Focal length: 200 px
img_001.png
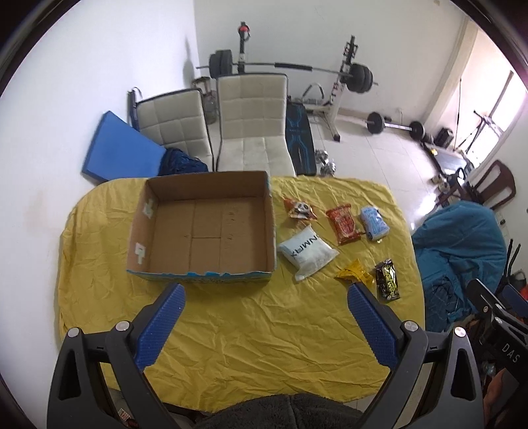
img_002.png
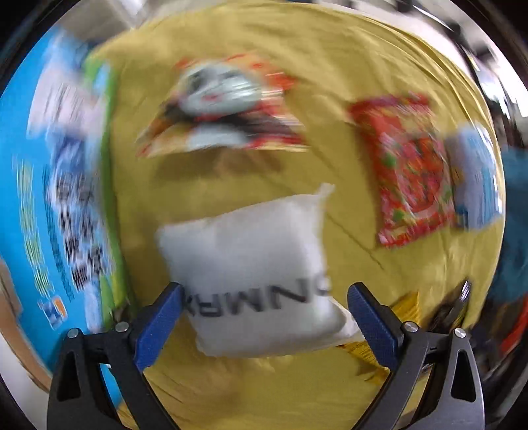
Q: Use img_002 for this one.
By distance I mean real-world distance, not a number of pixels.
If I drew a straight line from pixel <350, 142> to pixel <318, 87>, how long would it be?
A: ~1.9 in.
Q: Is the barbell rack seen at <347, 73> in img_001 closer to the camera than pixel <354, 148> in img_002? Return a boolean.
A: False
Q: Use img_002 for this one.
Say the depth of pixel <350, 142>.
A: ~5.0 in.
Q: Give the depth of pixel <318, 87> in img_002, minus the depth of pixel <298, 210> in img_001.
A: -10.9 in.
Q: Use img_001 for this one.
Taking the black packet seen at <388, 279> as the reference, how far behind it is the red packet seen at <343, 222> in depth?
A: ~2.6 in.
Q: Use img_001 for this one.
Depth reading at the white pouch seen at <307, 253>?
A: ~14.2 in.
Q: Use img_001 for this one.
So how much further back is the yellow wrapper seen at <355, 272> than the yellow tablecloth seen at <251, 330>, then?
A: ~2.1 in.
